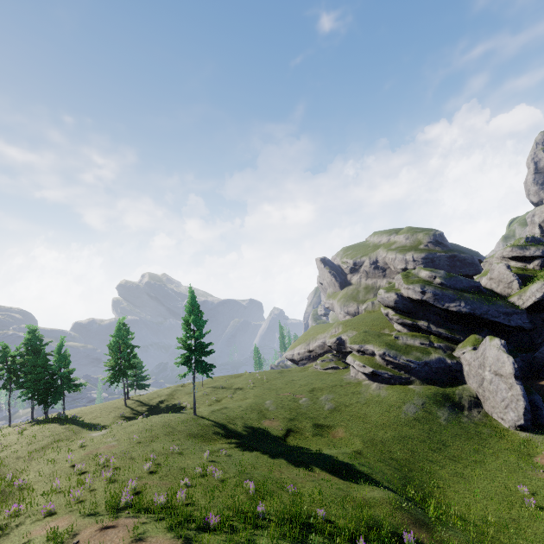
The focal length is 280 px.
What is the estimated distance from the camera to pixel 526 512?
1836cm

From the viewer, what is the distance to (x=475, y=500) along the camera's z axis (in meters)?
20.3

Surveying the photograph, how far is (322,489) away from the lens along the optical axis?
1898cm

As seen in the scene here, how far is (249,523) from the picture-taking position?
1332 centimetres

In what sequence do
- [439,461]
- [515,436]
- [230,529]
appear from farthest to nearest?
[515,436], [439,461], [230,529]

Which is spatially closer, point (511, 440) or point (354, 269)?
point (511, 440)

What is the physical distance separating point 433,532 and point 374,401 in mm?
18102

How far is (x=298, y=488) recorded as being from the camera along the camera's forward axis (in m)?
19.2

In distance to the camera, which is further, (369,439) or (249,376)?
(249,376)

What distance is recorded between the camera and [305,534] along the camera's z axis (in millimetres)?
13220

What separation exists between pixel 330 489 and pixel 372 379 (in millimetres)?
22575

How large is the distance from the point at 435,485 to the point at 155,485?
2162 centimetres

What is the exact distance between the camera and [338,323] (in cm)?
5711

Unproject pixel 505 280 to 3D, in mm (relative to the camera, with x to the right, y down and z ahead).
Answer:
(32608, 1255, 38493)

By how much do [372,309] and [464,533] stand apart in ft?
143

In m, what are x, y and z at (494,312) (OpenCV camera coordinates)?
(28.40, 5.22, 35.19)

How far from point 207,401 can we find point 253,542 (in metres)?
30.2

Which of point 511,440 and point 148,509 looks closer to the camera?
point 148,509

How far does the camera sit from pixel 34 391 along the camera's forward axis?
119 ft

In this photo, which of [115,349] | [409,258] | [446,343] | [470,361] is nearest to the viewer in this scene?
[470,361]

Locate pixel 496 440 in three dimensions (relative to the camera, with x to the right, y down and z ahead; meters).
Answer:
(21.65, 16.37, 26.55)

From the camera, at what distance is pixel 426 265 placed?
60133 millimetres

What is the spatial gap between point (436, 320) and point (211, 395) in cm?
3581
